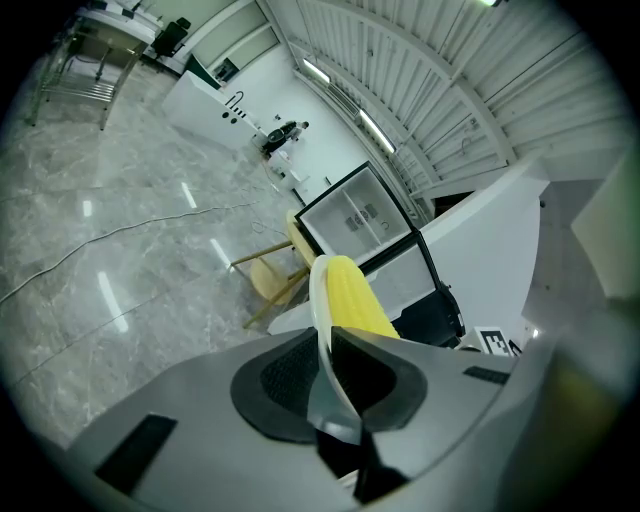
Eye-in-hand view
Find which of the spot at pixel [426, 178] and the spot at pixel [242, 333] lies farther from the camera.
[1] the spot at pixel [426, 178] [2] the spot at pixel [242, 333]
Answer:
1
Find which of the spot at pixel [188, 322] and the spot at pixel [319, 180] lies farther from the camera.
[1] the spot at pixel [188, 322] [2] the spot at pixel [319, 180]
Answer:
2
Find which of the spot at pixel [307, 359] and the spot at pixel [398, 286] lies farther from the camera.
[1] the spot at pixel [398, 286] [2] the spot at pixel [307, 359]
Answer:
1
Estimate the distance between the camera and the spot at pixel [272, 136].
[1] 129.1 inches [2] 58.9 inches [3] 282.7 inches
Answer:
1
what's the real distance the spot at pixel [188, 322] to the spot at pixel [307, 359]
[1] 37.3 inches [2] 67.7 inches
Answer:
1
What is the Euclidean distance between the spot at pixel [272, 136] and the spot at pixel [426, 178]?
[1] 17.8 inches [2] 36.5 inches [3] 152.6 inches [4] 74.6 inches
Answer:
3
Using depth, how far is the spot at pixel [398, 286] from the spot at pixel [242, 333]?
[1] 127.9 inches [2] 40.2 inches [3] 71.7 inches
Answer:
2
